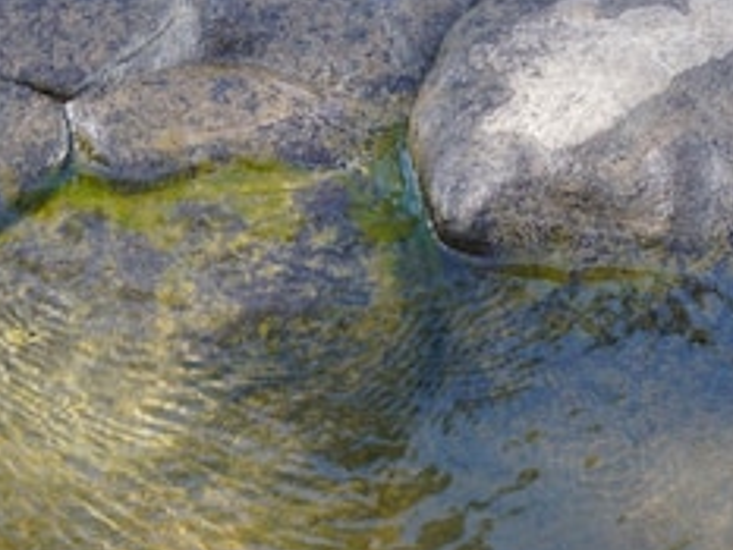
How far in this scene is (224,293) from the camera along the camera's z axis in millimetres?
3534

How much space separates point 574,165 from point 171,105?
2.71 feet

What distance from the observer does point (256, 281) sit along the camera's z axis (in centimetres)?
356

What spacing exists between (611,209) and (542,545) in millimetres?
739

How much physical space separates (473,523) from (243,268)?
2.21ft

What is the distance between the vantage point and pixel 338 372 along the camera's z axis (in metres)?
3.50

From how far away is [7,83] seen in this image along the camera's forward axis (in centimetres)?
379

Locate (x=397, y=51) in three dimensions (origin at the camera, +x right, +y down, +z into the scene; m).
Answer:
(0.07, -0.47, 3.97)

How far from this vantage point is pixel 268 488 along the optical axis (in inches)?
131

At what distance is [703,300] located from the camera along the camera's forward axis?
3.67 metres

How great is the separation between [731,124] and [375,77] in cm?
73

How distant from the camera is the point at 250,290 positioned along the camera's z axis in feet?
11.6

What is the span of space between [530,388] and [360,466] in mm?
377

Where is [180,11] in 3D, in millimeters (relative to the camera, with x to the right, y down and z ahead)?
(-390, -554, 3968)

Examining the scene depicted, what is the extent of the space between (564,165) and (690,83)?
344mm

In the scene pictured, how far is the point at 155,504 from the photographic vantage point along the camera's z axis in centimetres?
329

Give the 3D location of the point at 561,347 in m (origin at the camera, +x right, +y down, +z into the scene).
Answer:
(0.37, 0.14, 3.59)

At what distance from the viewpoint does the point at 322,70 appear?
3.92m
